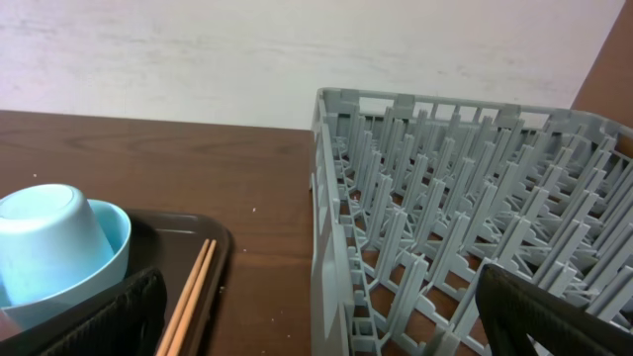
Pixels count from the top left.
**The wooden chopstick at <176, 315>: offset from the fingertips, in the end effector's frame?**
109 mm left, 133 mm down and 111 mm forward

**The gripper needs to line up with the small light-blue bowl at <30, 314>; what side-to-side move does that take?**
186 mm left

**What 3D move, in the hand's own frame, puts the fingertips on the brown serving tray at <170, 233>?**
154 mm left, 126 mm down and 213 mm forward

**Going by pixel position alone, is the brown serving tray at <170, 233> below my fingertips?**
No

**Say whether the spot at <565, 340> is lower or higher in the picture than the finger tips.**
Lower

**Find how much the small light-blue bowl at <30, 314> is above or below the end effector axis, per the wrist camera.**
98 mm down

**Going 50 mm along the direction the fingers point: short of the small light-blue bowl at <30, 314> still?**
Yes

